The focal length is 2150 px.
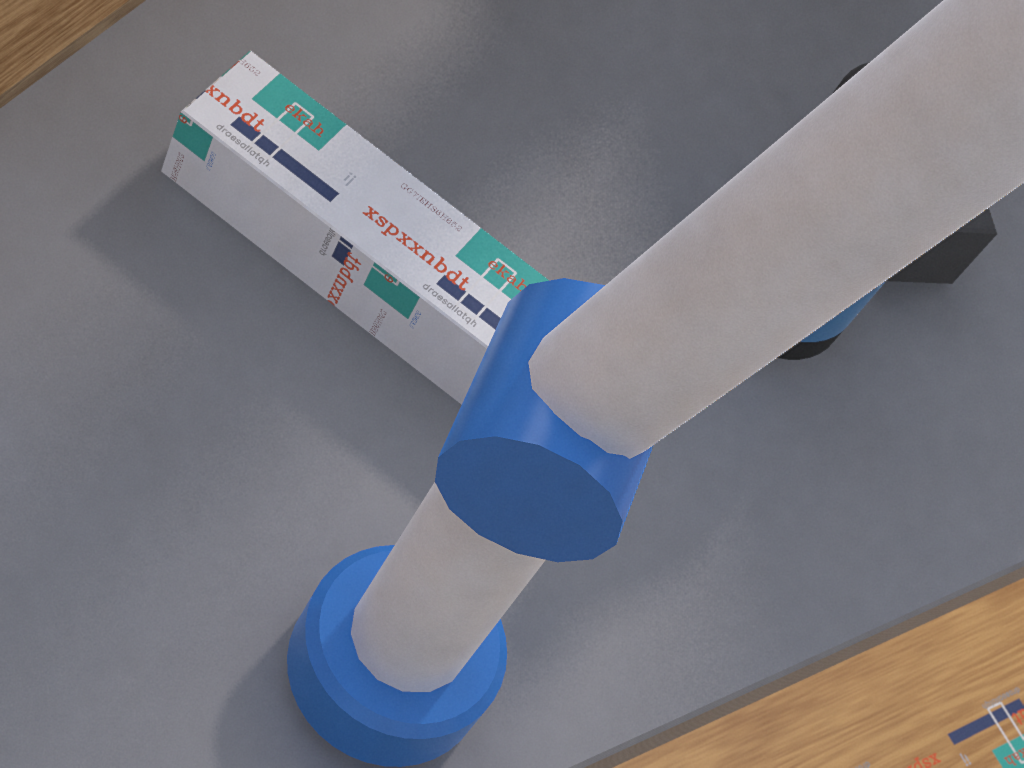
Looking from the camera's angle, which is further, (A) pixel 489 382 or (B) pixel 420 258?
(B) pixel 420 258

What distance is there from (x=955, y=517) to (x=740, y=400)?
0.104m

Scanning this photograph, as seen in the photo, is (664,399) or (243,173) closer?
(664,399)

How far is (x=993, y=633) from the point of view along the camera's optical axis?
2058 mm

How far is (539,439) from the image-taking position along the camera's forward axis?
1.935 feet

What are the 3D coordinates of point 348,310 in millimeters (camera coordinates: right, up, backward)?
(-65, 29, -854)

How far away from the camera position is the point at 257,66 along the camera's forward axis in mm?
853

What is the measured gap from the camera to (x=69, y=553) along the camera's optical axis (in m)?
0.767

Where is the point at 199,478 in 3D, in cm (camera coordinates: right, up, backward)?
(-11.6, -3.5, -79.9)

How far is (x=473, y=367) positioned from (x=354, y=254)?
0.208 feet

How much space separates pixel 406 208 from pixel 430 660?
0.662 feet

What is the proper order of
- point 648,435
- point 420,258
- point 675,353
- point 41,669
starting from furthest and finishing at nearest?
point 420,258
point 41,669
point 648,435
point 675,353

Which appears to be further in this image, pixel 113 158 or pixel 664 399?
pixel 113 158

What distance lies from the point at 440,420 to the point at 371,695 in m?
0.144

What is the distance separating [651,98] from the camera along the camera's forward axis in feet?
3.187

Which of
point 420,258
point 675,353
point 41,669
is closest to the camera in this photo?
point 675,353

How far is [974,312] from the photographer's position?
96.9 cm

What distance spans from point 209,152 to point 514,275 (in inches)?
5.04

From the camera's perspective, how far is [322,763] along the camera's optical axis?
75.8cm

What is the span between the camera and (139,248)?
842mm

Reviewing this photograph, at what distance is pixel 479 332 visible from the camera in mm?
823

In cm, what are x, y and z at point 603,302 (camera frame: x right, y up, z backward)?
(2.5, 2.2, -57.6)

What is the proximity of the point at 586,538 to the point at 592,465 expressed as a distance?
0.104 feet
